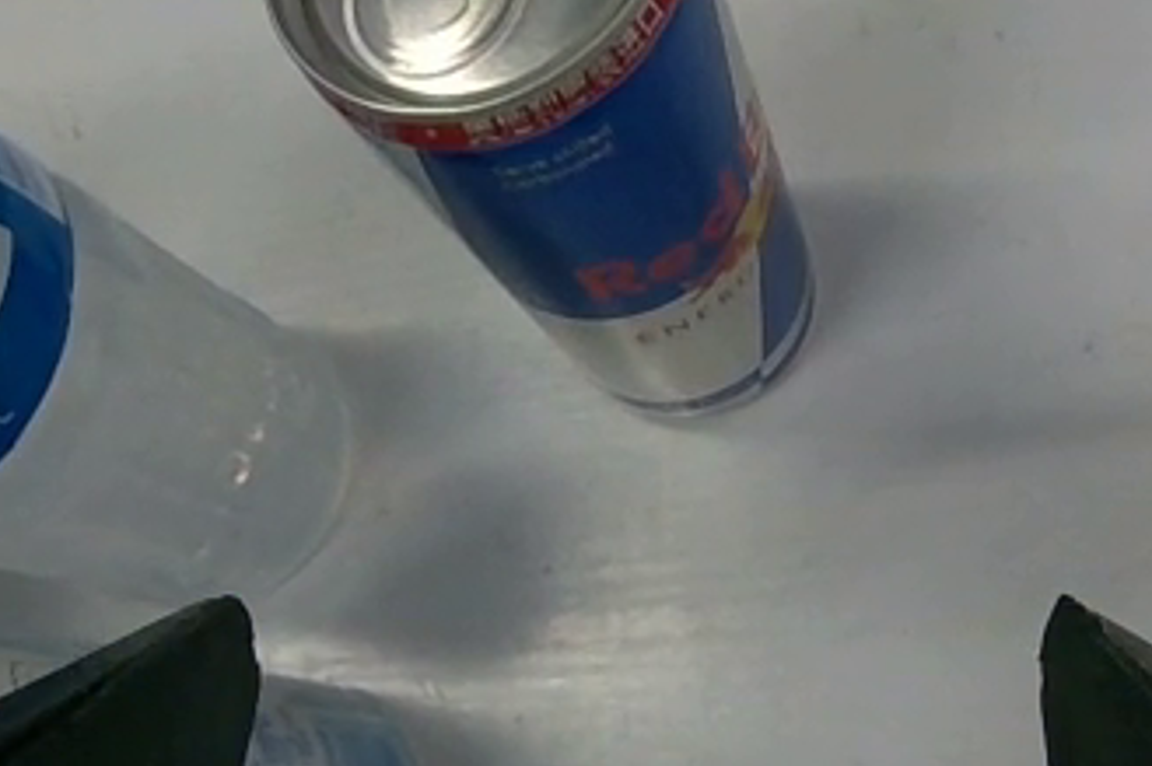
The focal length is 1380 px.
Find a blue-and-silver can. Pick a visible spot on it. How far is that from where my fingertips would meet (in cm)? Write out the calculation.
Where the fingertips would meet: pixel (641, 643), depth ≈ 14.9 cm
Blue-and-silver can: pixel (540, 61), depth ≈ 15.9 cm
Forward = object depth - fingertip depth = 15.9 - 14.9 = 1.0 cm
Right of the fingertips ≈ -1.2 cm
Down from the fingertips ≈ -6.6 cm
Distance = √(forward² + right² + down²) = √(1.0² + (-1.2)² + (-6.6)²) = 6.8 cm
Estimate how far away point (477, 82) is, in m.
0.161
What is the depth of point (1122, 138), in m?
0.278
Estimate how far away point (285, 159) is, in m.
0.319
